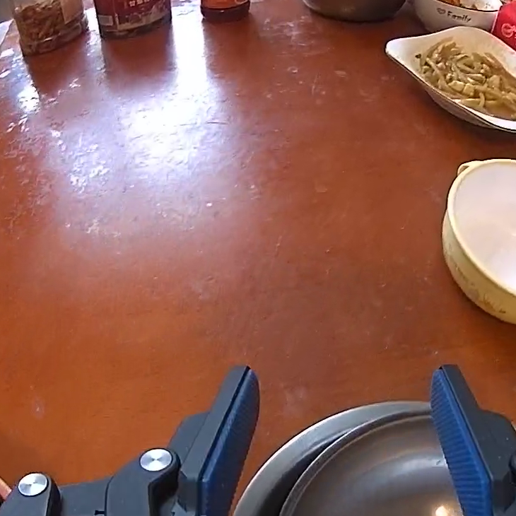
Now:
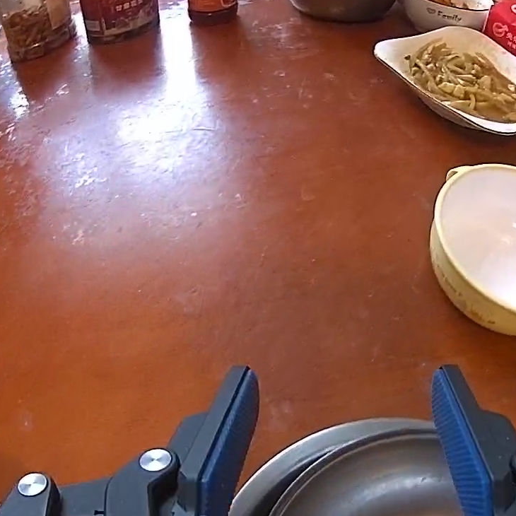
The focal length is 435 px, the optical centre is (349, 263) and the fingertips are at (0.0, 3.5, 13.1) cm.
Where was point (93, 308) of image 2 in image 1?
[106, 296]
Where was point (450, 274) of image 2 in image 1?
[463, 264]
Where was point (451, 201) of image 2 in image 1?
[462, 194]
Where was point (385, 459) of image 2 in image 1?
[402, 440]
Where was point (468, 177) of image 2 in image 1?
[479, 172]
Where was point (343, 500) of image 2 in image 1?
[360, 482]
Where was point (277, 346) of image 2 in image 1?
[291, 334]
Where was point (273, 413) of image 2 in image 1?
[288, 399]
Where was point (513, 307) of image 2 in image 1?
out of view
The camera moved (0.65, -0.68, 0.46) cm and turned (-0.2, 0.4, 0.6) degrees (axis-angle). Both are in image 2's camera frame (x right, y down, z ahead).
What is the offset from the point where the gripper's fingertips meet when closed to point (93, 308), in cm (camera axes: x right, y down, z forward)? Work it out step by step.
In image 1: (106, 296)
Lens distortion: too large to triangulate
Estimated depth ≈ 22.9 cm
Right of the camera ≈ -15.4 cm
Down from the camera ≈ 2.7 cm
Offset = (right, down, depth) − fingertips = (-15.4, 2.7, 22.9) − (0.0, 3.5, 13.1) = (-15.4, -0.8, 9.8) cm
Between the fingers? no
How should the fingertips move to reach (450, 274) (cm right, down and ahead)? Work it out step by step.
In image 1: (463, 264)
Lens distortion: small
Without the rotation = (463, 264) rotated by (0.2, -0.4, -0.6) degrees = (460, 261)
Parallax in y = 261 − 274 = -13 px
Pixels from centre = 261 − 263 = -2 px
Depth = (focal length × move down − pixels from centre × move ahead) ÷ parallax = (435 × (-0.68) − (-2) × 0.46) ÷ (-13) = (-295.8 − (-0.92)) ÷ (-13) = -294.88 ÷ (-13) = 22.7 cm
Right of the camera = (x − centre x) × depth ÷ focal length = (450 − 349) × 22.7 ÷ 435 = 5.3 cm
Down from the camera = (y − centre y) × depth ÷ focal length = (274 − 263) × 22.7 ÷ 435 = 0.6 cm
Offset = (right, down, depth) − fingertips = (5.3, 0.6, 22.7) − (0.0, 3.5, 13.1) = (5.3, -2.9, 9.6) cm
Between the fingers? no
